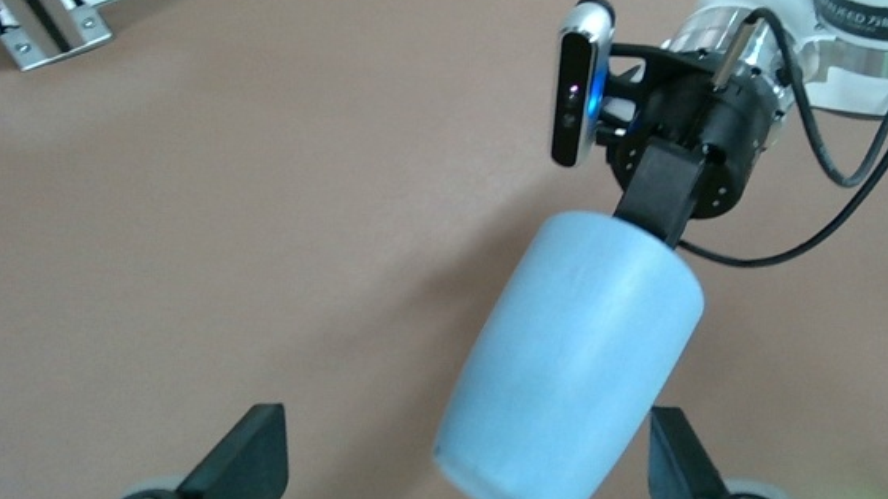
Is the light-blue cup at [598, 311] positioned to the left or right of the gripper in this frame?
Right
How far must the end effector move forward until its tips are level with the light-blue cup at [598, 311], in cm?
2.6 centimetres
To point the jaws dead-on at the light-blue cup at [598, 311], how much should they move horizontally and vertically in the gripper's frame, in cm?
3.8 centimetres to the right / 3.0 centimetres up
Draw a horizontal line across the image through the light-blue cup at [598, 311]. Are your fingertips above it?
No
